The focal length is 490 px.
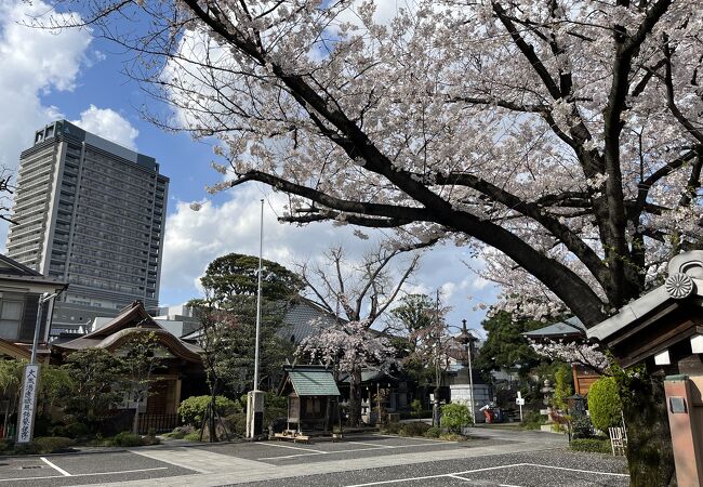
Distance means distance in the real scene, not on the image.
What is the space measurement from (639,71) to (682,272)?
436 cm

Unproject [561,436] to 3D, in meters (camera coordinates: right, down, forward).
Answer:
(8.26, 7.58, 19.12)

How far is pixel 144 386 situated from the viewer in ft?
61.1

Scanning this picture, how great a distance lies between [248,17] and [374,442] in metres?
15.7

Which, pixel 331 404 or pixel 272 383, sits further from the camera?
pixel 272 383

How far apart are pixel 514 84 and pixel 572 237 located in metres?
3.00

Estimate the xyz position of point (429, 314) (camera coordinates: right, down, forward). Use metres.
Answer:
(4.81, 4.35, 29.91)

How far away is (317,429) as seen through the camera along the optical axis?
19.0m

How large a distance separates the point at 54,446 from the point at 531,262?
15.6 metres

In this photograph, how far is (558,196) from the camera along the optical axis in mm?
6805

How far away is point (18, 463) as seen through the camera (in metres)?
12.4

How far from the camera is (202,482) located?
9812 millimetres

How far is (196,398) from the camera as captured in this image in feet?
67.2

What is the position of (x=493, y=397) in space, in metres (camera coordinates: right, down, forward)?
(9.82, 10.65, 33.66)

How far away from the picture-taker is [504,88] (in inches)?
303

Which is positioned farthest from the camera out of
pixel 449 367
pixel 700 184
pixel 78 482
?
pixel 449 367

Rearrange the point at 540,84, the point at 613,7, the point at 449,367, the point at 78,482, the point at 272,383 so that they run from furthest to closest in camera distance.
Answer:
the point at 449,367, the point at 272,383, the point at 78,482, the point at 540,84, the point at 613,7

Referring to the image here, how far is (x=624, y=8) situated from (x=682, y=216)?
8.90ft

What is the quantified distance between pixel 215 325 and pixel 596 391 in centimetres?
1490

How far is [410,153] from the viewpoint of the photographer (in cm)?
654

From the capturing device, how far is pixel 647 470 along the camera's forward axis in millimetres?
4785

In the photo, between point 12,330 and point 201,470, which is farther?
point 12,330

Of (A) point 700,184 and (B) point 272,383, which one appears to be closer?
(A) point 700,184
